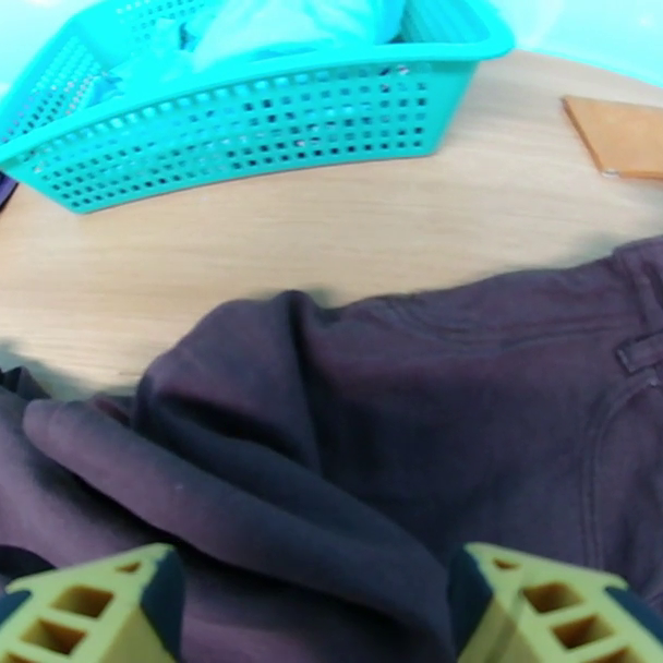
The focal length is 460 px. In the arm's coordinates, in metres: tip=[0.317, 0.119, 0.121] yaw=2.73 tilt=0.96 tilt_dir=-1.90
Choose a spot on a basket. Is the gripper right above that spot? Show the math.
Basket: pixel (376, 101)
Spot straight below the gripper: (352, 565)
Error right in the image ≈ 0.027 m
Error up in the image ≈ 0.220 m
Image right, in the arm's axes = (cos(yaw), sin(yaw)) = (cos(2.73), sin(2.73)) = (-0.916, 0.400)
Image up, in the arm's axes = (-sin(yaw), cos(yaw)) = (-0.400, -0.916)
Move = error right × image right + error up × image up = 0.027 × (-0.916, 0.400) + 0.220 × (-0.400, -0.916) = (-0.113, -0.191) m
New position = tip + move = (0.317, 0.119) + (-0.113, -0.191) = (0.204, -0.072) m
Length of the move = √((-0.113)² + (-0.191)²) = 0.222 m
Lined up (within 0.02 m)? 0.222 ≥ 0.02, so no
